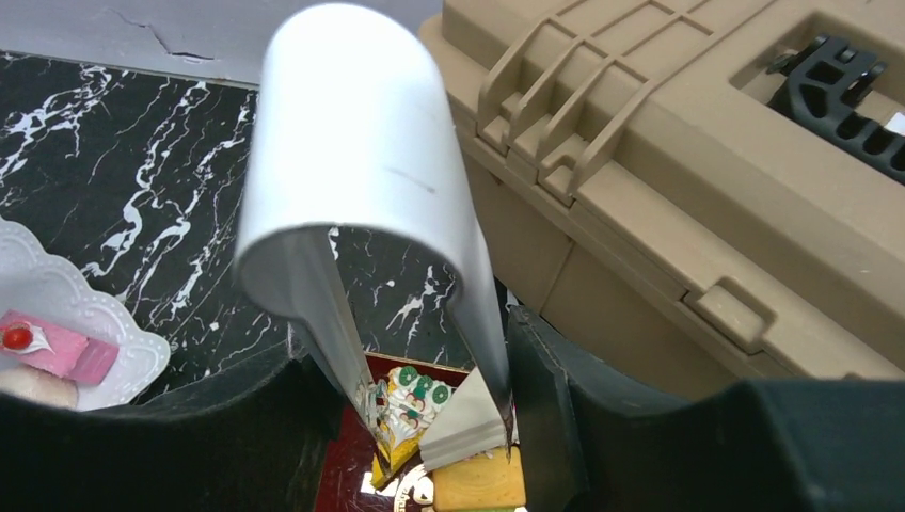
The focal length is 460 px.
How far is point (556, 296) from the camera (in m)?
0.31
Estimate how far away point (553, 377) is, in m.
0.09
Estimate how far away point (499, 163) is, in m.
0.22
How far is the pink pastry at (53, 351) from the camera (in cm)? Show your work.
Actual size ≈ 2.7 cm
Edges: (47, 370), (62, 328)
Size in the image = √((62 - 47)² + (370 - 328)²) = 45 px
Distance from the camera = focal length × actual size / size in the image = 460 × 2.7 / 45 = 27.6 cm
